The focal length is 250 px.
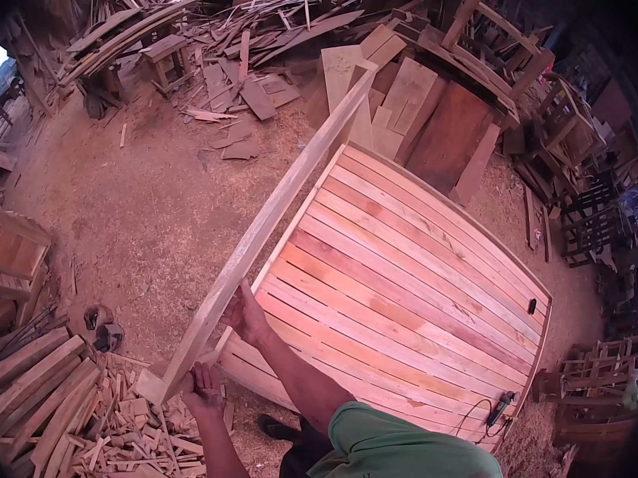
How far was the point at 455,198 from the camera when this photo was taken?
1.462m

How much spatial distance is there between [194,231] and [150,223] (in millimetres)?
306

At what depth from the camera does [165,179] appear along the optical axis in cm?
131.9

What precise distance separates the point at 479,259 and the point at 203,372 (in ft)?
4.370

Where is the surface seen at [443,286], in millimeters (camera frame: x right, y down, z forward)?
(603, 225, 1056)

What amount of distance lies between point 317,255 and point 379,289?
307mm

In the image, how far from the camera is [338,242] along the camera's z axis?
105.1 centimetres

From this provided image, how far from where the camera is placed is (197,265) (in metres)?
1.210

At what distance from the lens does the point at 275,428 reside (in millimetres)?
974

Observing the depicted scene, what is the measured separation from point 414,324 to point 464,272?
0.395 metres

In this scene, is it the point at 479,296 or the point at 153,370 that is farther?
the point at 479,296

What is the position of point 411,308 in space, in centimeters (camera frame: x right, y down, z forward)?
(42.4, 31.0, 102.3)

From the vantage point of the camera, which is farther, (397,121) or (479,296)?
(397,121)

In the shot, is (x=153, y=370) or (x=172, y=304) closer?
(x=153, y=370)

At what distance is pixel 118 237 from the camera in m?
1.138

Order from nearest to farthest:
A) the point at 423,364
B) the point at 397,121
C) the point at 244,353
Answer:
the point at 244,353 < the point at 423,364 < the point at 397,121

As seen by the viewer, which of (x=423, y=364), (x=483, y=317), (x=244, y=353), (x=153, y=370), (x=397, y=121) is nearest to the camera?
(x=153, y=370)

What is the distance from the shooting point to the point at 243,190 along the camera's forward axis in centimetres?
137.8

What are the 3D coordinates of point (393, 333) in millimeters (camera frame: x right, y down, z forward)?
(329, 408, 975)

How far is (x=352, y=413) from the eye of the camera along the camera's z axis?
329mm

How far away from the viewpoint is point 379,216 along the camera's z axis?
1109 millimetres

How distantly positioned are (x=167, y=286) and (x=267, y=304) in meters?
0.647

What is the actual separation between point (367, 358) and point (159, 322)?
1080mm
